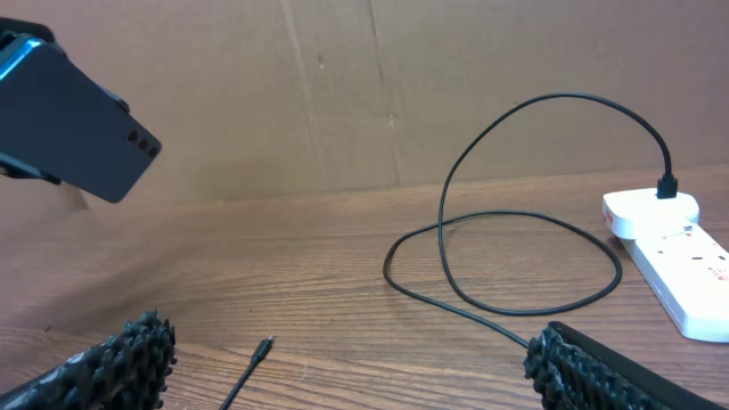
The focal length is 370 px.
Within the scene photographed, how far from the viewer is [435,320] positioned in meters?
0.349

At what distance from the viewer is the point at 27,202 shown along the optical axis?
35.41 inches

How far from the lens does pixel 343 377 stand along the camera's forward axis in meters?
0.313

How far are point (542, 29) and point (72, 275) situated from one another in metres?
0.818

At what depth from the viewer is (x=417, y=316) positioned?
14.18 inches

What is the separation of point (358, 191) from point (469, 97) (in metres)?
0.249

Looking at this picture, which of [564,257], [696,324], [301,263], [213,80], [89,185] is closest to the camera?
[696,324]

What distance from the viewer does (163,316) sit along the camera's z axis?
44.8cm

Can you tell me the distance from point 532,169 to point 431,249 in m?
0.249

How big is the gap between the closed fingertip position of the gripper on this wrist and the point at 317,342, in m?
0.283

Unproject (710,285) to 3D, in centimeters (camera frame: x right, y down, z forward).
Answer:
(27.5, 6.5, 28.9)

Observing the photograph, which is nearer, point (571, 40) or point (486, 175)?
point (571, 40)

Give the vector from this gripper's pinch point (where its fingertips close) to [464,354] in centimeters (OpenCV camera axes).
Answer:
(8.6, 9.2, 21.3)

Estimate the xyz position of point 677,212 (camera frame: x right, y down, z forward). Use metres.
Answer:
(0.293, 0.009, 0.339)

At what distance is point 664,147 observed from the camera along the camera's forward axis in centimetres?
33.0

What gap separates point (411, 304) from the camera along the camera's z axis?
377 millimetres

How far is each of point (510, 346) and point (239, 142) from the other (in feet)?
1.977

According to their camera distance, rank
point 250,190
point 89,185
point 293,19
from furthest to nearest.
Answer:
1. point 250,190
2. point 293,19
3. point 89,185

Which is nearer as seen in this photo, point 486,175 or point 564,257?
point 564,257

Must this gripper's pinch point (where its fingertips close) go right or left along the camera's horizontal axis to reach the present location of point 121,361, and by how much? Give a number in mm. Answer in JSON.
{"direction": "left", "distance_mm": 47}

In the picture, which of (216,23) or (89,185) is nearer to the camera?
(89,185)

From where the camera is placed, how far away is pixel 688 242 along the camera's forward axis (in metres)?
0.336

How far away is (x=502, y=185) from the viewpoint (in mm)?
576

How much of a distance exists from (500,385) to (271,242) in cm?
38.6

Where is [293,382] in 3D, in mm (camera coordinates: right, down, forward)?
(-59, 155, 319)

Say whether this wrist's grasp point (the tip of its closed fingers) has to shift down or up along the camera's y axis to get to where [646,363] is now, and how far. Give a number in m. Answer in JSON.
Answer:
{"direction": "down", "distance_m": 0.083}

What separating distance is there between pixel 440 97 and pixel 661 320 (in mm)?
402
